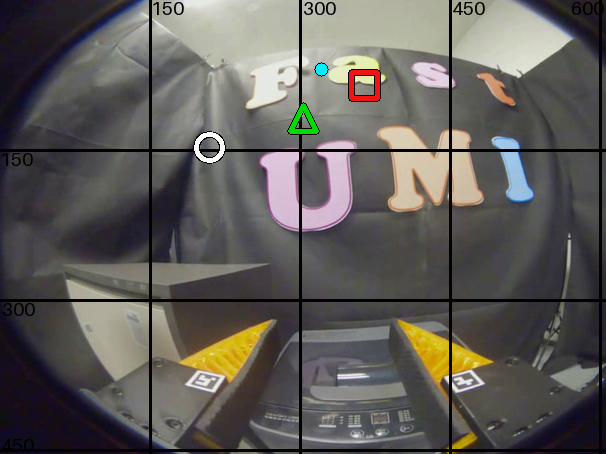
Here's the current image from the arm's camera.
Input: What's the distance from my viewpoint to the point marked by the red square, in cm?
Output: Approx. 66.7 centimeters.
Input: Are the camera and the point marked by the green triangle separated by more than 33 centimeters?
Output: Yes.
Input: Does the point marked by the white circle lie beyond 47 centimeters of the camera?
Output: Yes.
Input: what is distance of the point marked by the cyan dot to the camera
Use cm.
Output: Approx. 71.2 centimeters.
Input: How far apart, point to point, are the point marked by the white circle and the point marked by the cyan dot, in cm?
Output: Approx. 55.7 centimeters.
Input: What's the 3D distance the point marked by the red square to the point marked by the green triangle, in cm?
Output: Approx. 27.9 centimeters.
